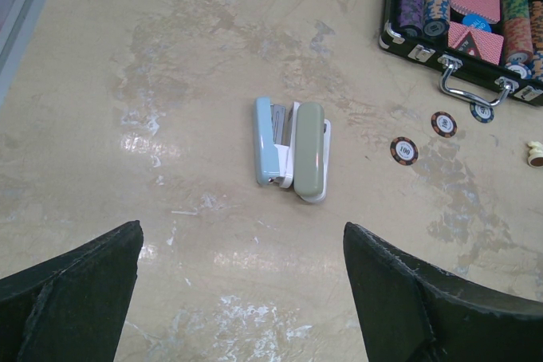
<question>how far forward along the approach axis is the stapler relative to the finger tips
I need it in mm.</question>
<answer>203 millimeters</answer>
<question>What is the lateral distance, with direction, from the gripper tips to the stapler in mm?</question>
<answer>43 millimeters right</answer>
